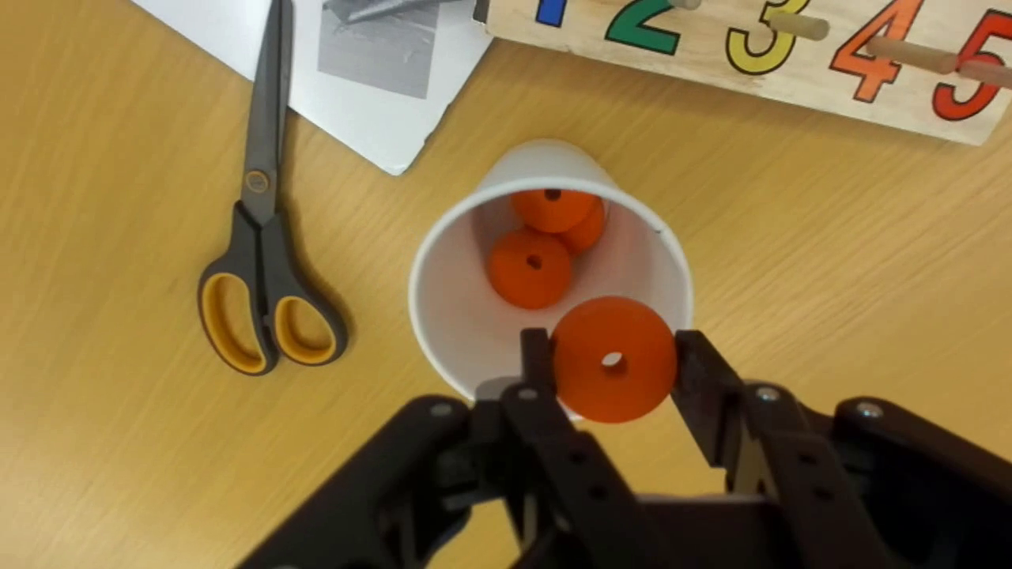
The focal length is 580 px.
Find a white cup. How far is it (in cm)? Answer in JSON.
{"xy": [469, 325], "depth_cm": 21.6}
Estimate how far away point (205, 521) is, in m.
0.406
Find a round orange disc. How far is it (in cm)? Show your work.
Location: (549, 210)
Endpoints: (515, 211), (590, 211)
Span in the image = 590 - 515 = 75 px
True span ≈ 3.2 cm
Depth = focal length * true span / span in the image = 580 * 3.2 / 75 = 24.7 cm
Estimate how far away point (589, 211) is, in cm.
24.6
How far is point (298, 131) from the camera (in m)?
0.269
